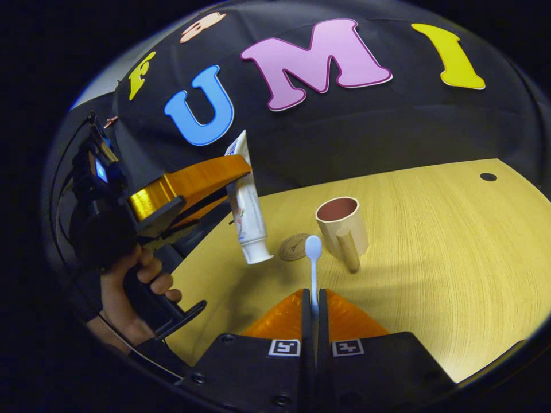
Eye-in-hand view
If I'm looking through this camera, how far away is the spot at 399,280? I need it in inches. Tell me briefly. Looking through the camera, the spot at 399,280 is about 8 in away.
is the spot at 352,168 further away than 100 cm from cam no
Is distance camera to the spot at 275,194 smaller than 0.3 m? no
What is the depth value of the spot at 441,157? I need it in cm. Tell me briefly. In this image, the depth of the spot at 441,157 is roughly 36 cm.
